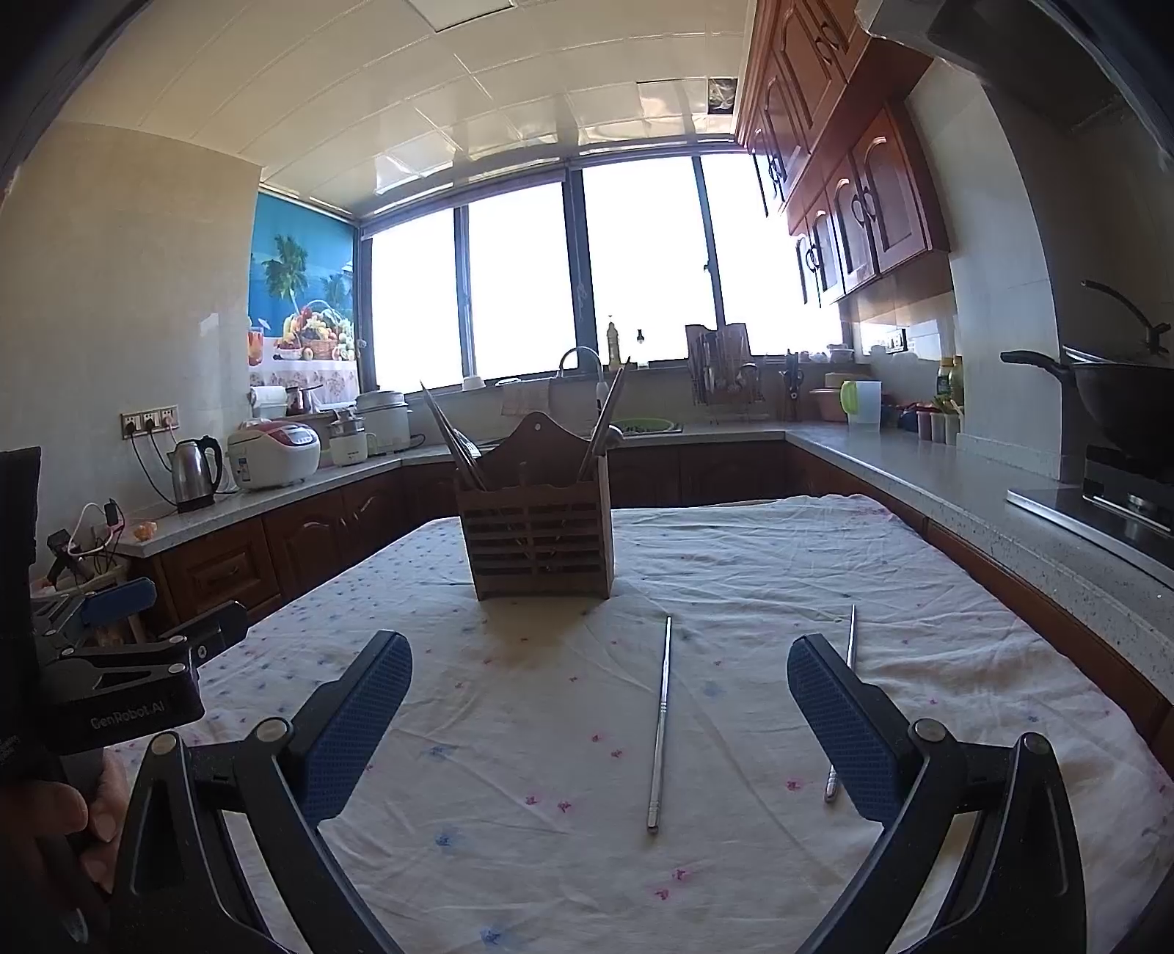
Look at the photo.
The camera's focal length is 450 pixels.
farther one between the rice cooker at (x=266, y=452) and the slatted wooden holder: The rice cooker
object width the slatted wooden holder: 15.2 cm
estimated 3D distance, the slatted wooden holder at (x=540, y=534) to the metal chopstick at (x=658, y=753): 25.5 cm
